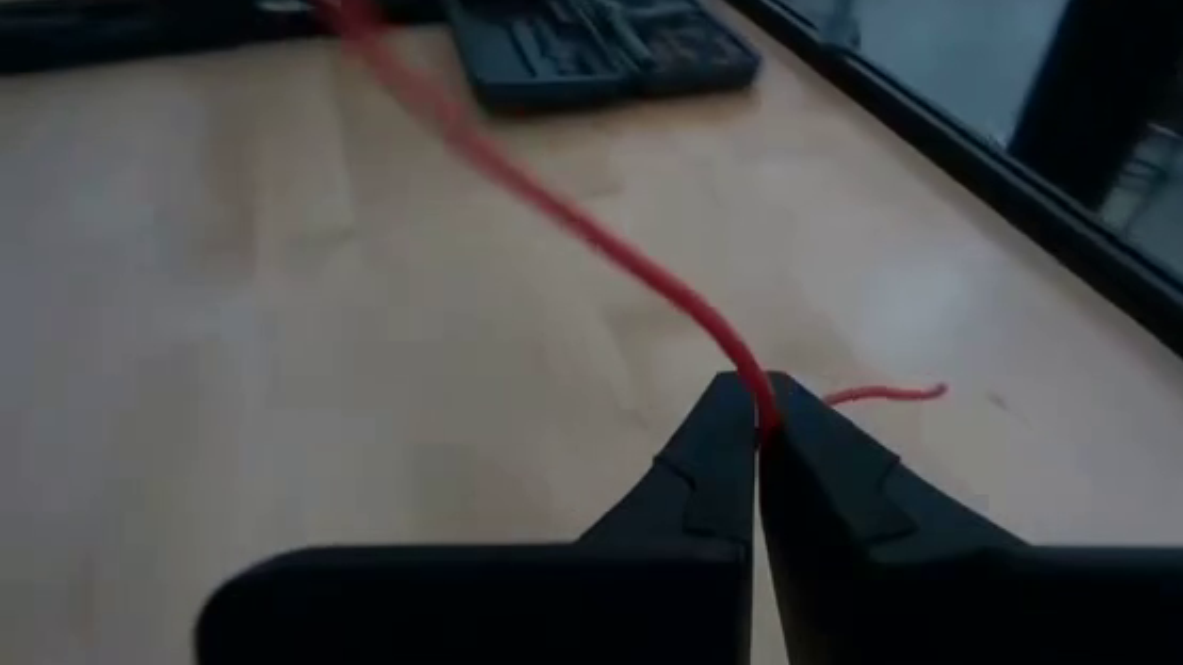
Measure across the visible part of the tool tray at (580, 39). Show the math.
Actual span ≈ 17.2 cm
Edge pixels: (461, 52), (722, 24)
Apparent span = √((722 - 461)² + (52 - 24)²) = 262 px
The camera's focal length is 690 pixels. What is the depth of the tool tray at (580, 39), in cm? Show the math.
Distance = focal length × actual span / apparent span = 690 × 17.2 / 262 = 45.3 cm
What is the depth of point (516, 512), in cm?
22.1
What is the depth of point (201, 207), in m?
0.328
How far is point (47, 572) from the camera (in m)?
0.200
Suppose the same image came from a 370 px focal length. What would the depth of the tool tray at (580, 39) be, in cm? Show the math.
Distance = focal length × actual span / apparent span = 370 × 17.2 / 262 = 24.3 cm
